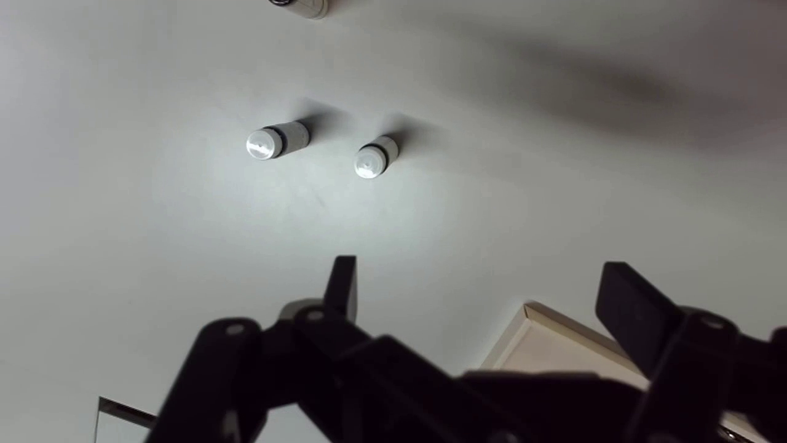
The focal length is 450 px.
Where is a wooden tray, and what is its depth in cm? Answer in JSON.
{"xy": [572, 332], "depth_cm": 39.6}
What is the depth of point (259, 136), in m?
0.32
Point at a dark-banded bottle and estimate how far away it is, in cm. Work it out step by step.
Pixel: (383, 151)
Edge pixels: (366, 144), (384, 171)
Size in the image = sqrt((384 - 366)^2 + (171 - 144)^2) = 32 px
Real size ≈ 2.4 cm
Distance = focal length * real size / size in the image = 450 * 2.4 / 32 = 33.8 cm
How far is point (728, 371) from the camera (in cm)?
9.0
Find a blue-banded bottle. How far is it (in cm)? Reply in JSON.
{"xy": [289, 138], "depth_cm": 34.1}
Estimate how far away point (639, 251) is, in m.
0.38
